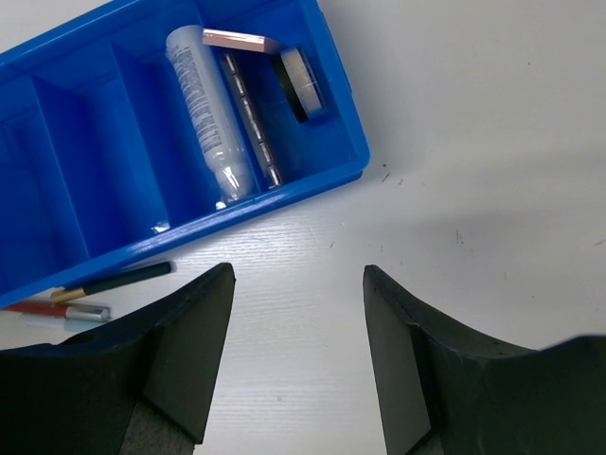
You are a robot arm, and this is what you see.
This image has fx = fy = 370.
- Is the dark pencil at (124, 281) more distant from the camera than 0.2 m? Return JSON.
- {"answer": true}
- Who's farther from the camera here, the pink square at (238, 40) or the point at (528, 196)? Return JSON.
- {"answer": "point at (528, 196)"}
- At what distance from the camera does the long brown palette at (251, 118) appear? Use meters. Return JSON.
- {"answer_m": 0.309}
- Depth estimate for the round compact at (301, 84), please. Use meters. Return JSON.
- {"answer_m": 0.298}
- At what distance from the camera does the point at (5, 198) appear? Use meters. Return JSON.
- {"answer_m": 0.352}
- Is distance camera to the point at (245, 62) smaller than 0.5 m? Return JSON.
- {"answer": true}
